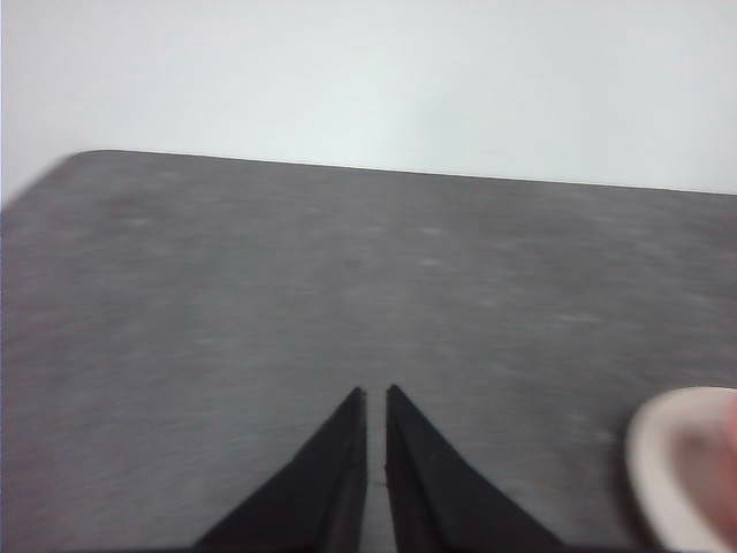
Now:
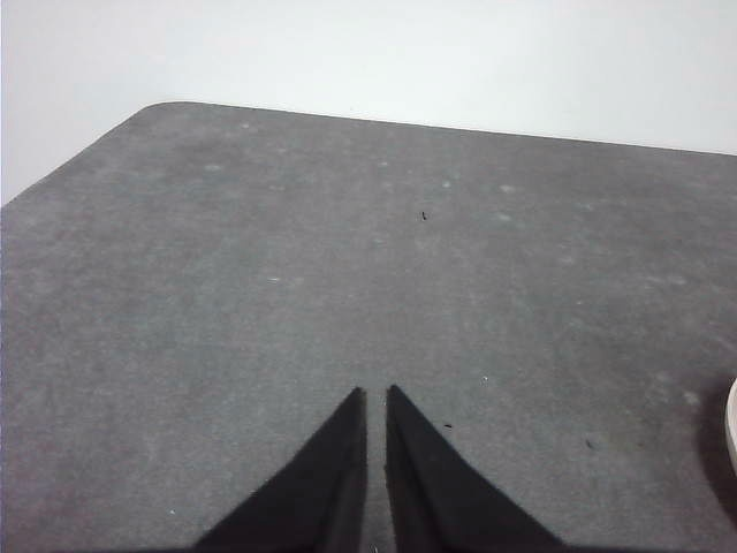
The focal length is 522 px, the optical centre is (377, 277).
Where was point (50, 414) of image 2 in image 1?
out of view
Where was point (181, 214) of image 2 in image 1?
[105, 276]
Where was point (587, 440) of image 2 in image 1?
[509, 487]
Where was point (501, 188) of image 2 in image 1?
[426, 231]
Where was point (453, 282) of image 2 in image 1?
[382, 333]
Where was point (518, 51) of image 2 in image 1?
[437, 98]
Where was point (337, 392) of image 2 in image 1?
[271, 460]
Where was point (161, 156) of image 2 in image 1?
[83, 211]
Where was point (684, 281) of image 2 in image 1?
[593, 318]
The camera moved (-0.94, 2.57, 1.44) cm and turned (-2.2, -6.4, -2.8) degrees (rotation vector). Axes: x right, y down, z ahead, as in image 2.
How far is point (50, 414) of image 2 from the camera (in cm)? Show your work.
Match in image 1: out of view, so can't triangulate
Depth ≈ 26.4 cm
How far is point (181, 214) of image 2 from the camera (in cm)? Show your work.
Match in image 1: (105, 276)
Lens distortion: small
Corrected for the turn = (105, 276) rotated by (2.2, 6.4, 2.8) degrees = (176, 245)
Parallax in y = 245 − 214 = 31 px
Pixels from centre = 245 − 277 = -32 px
Depth = (focal length × move down − pixels from centre × move ahead) ÷ parallax = (522 × 2.57 − (-32) × 1.44) ÷ 31 = (1341.54 − (-46.08)) ÷ 31 = 1387.62 ÷ 31 = 44.8 cm
